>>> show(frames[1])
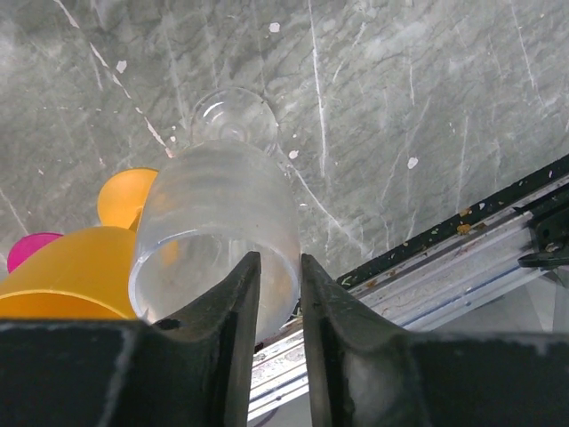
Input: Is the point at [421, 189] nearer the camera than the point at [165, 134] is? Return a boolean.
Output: False
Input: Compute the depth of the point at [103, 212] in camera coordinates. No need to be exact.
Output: 29 centimetres.
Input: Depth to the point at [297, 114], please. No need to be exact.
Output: 27 centimetres.
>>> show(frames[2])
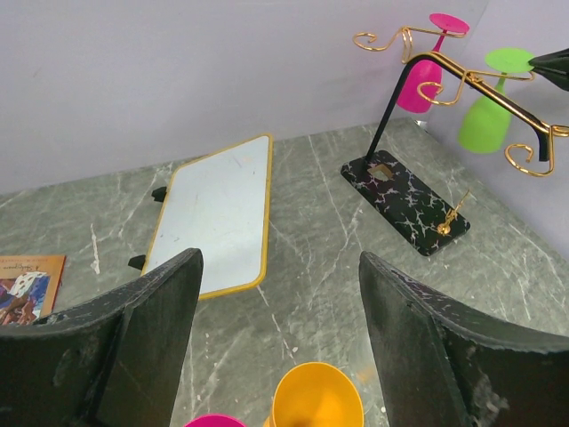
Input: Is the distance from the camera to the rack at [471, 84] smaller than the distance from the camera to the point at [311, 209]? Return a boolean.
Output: True
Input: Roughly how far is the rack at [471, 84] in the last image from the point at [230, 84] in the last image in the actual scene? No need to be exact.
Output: 41 centimetres.
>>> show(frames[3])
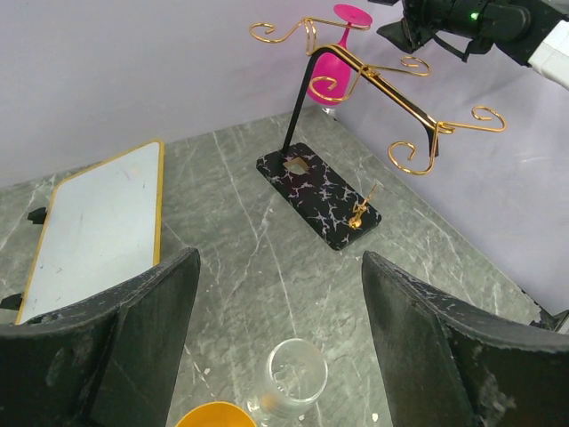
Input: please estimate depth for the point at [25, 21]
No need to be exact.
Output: 45 centimetres.
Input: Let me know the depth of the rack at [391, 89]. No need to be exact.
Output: 51 centimetres.
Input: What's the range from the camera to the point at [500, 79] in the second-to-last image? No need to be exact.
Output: 57 centimetres.
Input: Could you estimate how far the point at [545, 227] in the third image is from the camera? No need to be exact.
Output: 66 centimetres.
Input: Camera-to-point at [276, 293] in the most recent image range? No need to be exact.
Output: 57 centimetres.
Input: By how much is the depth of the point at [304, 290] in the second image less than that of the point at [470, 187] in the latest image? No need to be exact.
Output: 18 centimetres.
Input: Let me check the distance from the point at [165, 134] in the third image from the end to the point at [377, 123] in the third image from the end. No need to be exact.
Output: 17 centimetres.
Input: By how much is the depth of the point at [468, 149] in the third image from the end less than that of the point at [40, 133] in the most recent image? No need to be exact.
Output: 25 centimetres.
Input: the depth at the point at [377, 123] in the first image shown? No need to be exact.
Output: 29 centimetres.
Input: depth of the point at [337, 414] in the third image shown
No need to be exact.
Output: 48 centimetres.
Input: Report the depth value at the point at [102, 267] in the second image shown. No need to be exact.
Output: 55 centimetres.
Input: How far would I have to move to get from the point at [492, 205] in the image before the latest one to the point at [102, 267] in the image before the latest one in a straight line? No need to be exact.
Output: 79 centimetres.
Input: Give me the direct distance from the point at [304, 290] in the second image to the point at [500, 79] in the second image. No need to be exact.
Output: 48 centimetres.
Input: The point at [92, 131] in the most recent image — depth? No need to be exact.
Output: 61 centimetres.
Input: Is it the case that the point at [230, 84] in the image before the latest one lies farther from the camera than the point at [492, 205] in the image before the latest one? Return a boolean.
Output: False
